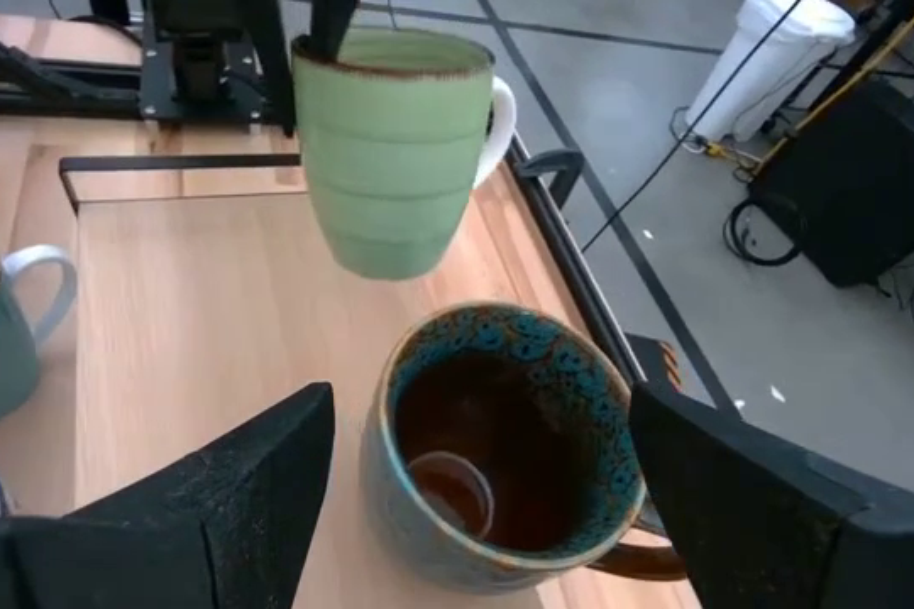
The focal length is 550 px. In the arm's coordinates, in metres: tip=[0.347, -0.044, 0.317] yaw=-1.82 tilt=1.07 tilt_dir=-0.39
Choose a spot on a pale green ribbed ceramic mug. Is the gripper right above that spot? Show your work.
Pale green ribbed ceramic mug: pixel (395, 102)
Where the gripper would land: (414, 526)
Gap right in the image ~ -0.023 m
Gap up in the image ~ 0.142 m
Image right, in the arm's axes = (cos(yaw), sin(yaw)) = (cos(-1.82), sin(-1.82)) = (-0.247, -0.969)
Image up, in the arm's axes = (-sin(yaw), cos(yaw)) = (0.969, -0.247)
Move = gap right * image right + gap up * image up = -0.023 * (-0.247, -0.969) + 0.142 * (0.969, -0.247) = (0.143, -0.013) m
New position = tip + move = (0.347, -0.044) + (0.143, -0.013) = (0.490, -0.057) m
Distance to move = sqrt(0.143**2 + (-0.013)**2) = 0.144 m
Lined up (within 0.02 m)? 0.144 >= 0.02, so no
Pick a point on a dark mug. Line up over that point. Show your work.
Dark mug: pixel (503, 395)
Where the gripper would land: (414, 526)
Gap right in the image ~ 0.047 m
Gap up in the image ~ 0.075 m
Image right, in the arm's axes = (cos(yaw), sin(yaw)) = (cos(-1.82), sin(-1.82)) = (-0.247, -0.969)
Image up, in the arm's axes = (-sin(yaw), cos(yaw)) = (0.969, -0.247)
Move = gap right * image right + gap up * image up = 0.047 * (-0.247, -0.969) + 0.075 * (0.969, -0.247) = (0.061, -0.064) m
New position = tip + move = (0.347, -0.044) + (0.061, -0.064) = (0.408, -0.108) m
Distance to move = sqrt(0.061**2 + (-0.064)**2) = 0.088 m
Lined up to begin with (within 0.02 m)? 0.088 >= 0.02, so no
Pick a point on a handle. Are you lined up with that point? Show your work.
Handle: pixel (41, 254)
Where the gripper would land: (414, 526)
Gap right in the image ~ -0.228 m
Gap up in the image ~ 0.202 m
Image right, in the arm's axes = (cos(yaw), sin(yaw)) = (cos(-1.82), sin(-1.82)) = (-0.247, -0.969)
Image up, in the arm's axes = (-sin(yaw), cos(yaw)) = (0.969, -0.247)
Move = gap right * image right + gap up * image up = -0.228 * (-0.247, -0.969) + 0.202 * (0.969, -0.247) = (0.252, 0.171) m
New position = tip + move = (0.347, -0.044) + (0.252, 0.171) = (0.599, 0.127) m
Distance to move = sqrt(0.252**2 + 0.171**2) = 0.305 m
Lined up (within 0.02 m)? 0.305 >= 0.02, so no
